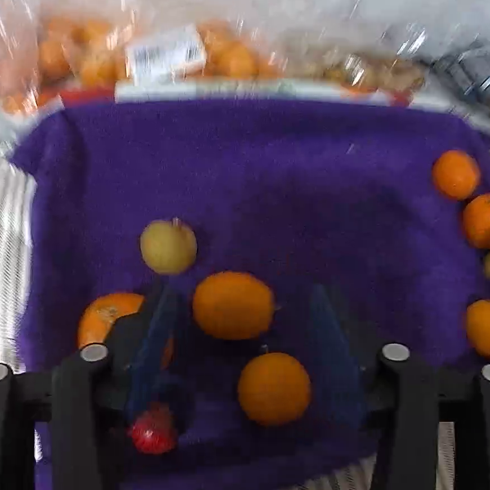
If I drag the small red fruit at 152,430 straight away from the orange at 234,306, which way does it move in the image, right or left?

left

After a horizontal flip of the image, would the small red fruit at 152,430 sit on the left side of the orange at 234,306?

no

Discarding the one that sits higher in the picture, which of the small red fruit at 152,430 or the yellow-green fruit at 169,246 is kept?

the small red fruit

